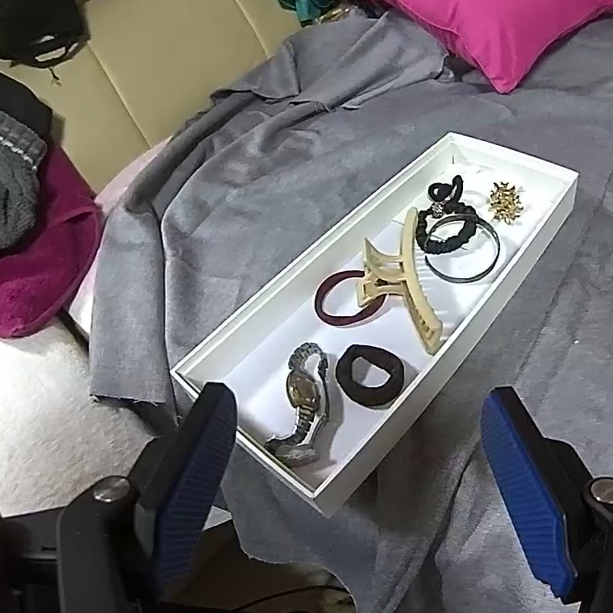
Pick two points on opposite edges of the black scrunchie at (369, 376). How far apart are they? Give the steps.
Actual size ≈ 4.2 cm
Edges: (355, 402), (385, 349)
Size in pixels = √((385 − 355)² + (402 − 349)²) = 61 px
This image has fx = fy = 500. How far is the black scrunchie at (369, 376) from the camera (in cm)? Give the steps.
Depth = focal length × actual size / size in pixels = 500 × 4.2 / 61 = 34.4 cm
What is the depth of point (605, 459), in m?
0.265
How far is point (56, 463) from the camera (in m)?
0.332
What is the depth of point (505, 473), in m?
0.097
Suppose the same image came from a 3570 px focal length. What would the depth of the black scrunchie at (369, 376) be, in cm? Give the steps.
Depth = focal length × actual size / size in pixels = 3570 × 4.2 / 61 = 245.8 cm
